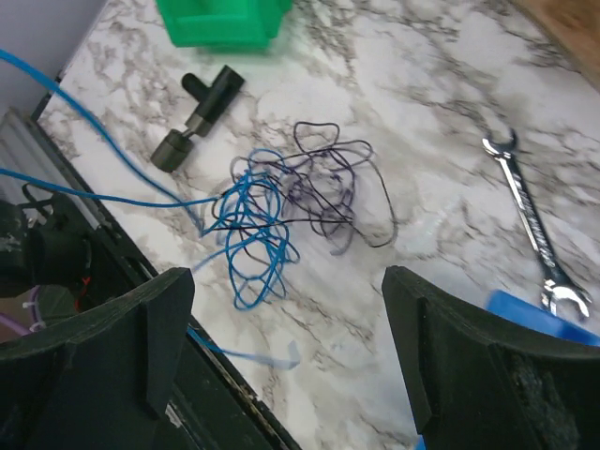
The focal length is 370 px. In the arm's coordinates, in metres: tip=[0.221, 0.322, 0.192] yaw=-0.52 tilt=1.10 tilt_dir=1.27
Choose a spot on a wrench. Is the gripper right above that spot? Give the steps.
Wrench: at (559, 288)
Spot straight below the gripper: (377, 284)
Error right in the image ≈ 0.129 m
Error up in the image ≈ -0.006 m
Image right, in the arm's axes = (cos(yaw), sin(yaw)) = (cos(-0.52), sin(-0.52)) = (0.868, -0.497)
Image up, in the arm's axes = (-sin(yaw), cos(yaw)) = (0.497, 0.868)
Move = error right × image right + error up × image up = 0.129 × (0.868, -0.497) + (-0.006) × (0.497, 0.868) = (0.109, -0.069) m
New position = tip + move = (0.221, 0.322) + (0.109, -0.069) = (0.330, 0.253) m
Distance to move = √(0.109² + (-0.069)²) = 0.129 m
Lined up (within 0.02 m)? 0.129 ≥ 0.02, so no
